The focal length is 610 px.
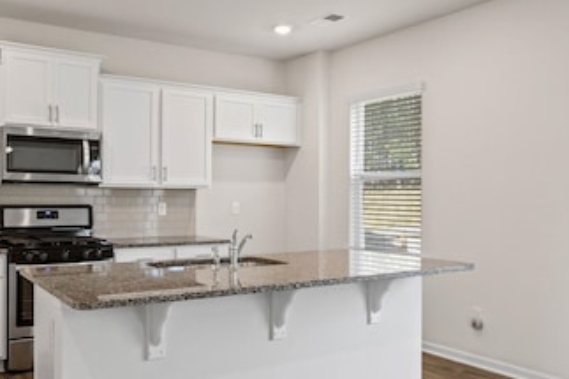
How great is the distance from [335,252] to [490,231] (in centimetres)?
129

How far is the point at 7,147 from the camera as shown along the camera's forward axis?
178 inches

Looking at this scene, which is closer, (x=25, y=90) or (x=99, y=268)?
(x=99, y=268)

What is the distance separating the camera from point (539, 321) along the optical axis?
161 inches

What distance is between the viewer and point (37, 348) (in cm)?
295

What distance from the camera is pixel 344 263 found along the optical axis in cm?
333

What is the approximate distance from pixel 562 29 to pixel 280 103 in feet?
9.09

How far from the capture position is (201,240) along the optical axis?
5.24 m

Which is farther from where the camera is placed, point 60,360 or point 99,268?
point 99,268

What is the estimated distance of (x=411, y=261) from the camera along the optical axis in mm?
3432

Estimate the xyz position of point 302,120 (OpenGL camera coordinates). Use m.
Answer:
(0.18, 0.69, -6.16)

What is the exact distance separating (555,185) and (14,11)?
4119mm

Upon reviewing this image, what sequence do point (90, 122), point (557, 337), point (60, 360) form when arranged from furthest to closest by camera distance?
1. point (90, 122)
2. point (557, 337)
3. point (60, 360)

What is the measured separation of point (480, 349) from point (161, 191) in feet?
9.97

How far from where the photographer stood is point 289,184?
6368 mm

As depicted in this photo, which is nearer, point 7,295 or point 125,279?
point 125,279

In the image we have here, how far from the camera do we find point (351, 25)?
508cm

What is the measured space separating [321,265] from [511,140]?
1.90 metres

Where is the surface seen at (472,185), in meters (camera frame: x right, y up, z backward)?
(1.40, 0.03, -4.57)

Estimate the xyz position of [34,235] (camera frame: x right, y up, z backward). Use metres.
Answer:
(-1.99, -0.36, -4.86)

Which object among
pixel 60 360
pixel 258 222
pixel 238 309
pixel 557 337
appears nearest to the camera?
pixel 60 360

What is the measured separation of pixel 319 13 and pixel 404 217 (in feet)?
5.99

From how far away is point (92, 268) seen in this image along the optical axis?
3.01 m
